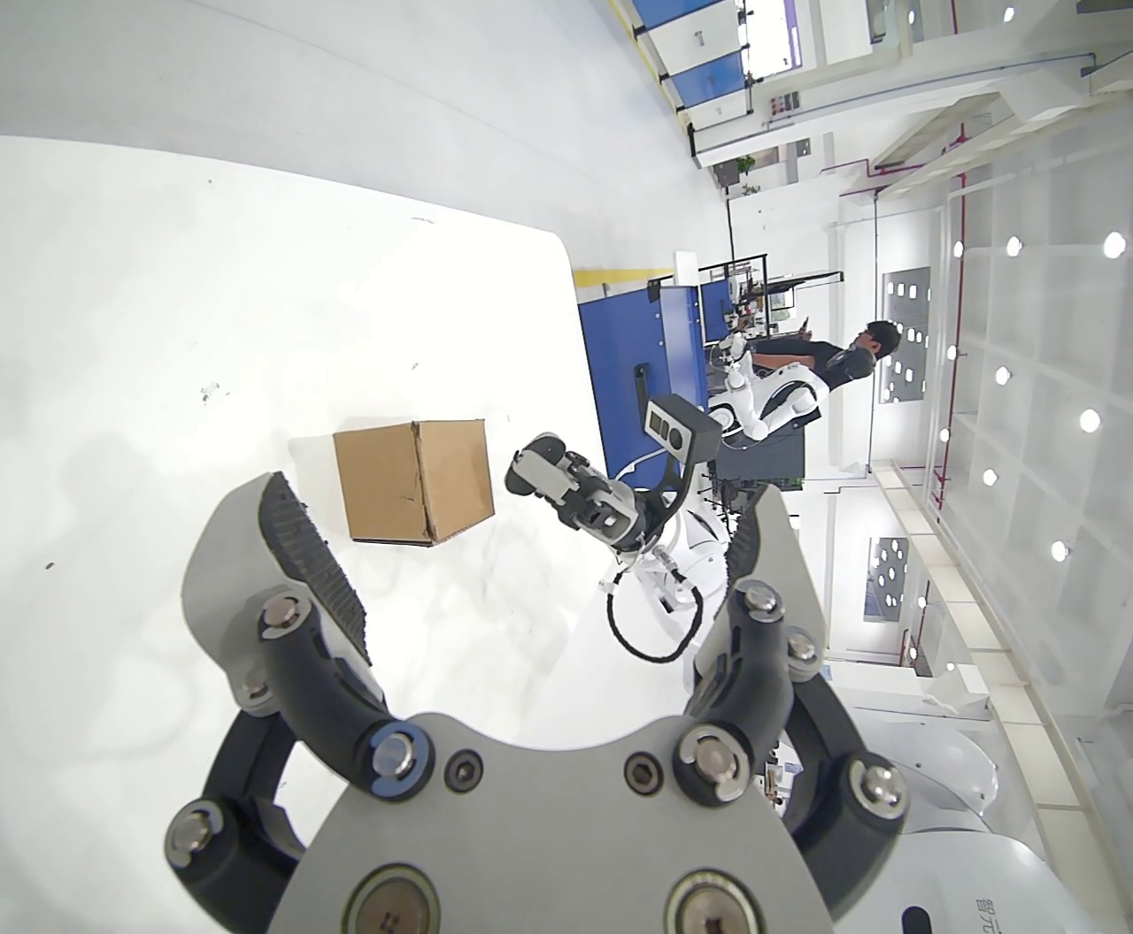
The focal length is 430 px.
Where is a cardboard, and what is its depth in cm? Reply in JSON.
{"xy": [414, 481], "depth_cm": 28.2}
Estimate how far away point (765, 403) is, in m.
2.34
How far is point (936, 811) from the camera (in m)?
0.44
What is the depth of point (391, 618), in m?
0.35
